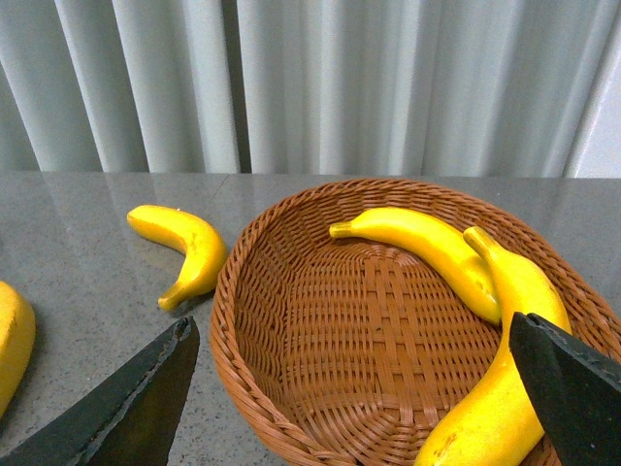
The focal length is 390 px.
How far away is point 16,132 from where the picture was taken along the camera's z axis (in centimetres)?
64.3

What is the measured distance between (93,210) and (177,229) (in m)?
0.199

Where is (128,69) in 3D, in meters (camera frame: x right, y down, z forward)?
(-0.270, -0.249, 0.567)

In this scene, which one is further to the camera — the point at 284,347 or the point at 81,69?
the point at 81,69

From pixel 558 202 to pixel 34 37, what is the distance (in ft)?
2.590

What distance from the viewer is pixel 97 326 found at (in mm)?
324

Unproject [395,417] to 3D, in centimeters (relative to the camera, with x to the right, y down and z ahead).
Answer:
(5.2, 11.1, 23.8)

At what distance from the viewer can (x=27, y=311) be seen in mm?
302

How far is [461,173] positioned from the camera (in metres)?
0.649

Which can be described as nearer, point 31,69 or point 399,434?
point 399,434

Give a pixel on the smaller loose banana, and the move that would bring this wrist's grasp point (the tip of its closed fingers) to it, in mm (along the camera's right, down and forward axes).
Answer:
[183, 248], offset (-136, -12, 287)

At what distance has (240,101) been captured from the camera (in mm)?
612

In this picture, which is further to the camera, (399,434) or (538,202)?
(538,202)

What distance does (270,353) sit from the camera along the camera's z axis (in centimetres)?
27.1

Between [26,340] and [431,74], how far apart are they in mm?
586

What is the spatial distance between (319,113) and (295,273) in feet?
1.110

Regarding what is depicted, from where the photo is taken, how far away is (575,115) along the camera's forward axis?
1.925 ft

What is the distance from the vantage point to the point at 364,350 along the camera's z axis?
0.286m
